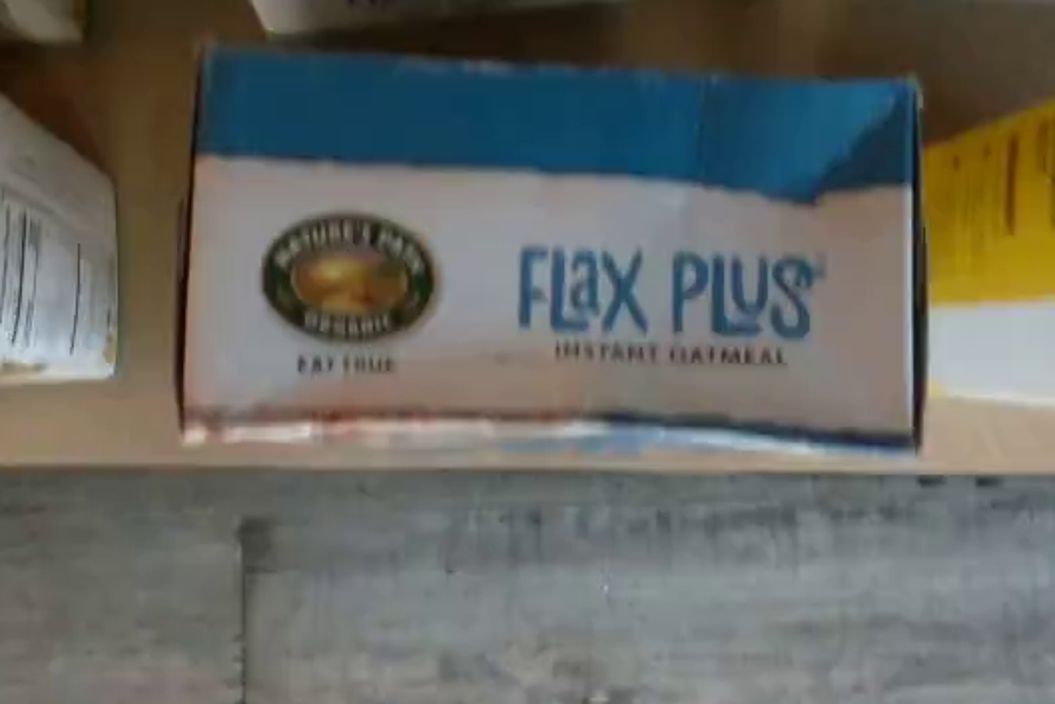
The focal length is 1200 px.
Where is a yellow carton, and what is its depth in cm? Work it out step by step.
Location: (998, 182)
Edges: (999, 122), (999, 397)
Apparent span = 397 − 122 = 275 px
True span ≈ 5.7 cm
Distance from the camera = focal length × true span ÷ apparent span = 1200 × 5.7 ÷ 275 = 24.9 cm
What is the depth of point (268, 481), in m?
0.47
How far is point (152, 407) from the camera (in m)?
0.39
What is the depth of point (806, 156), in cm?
20.6
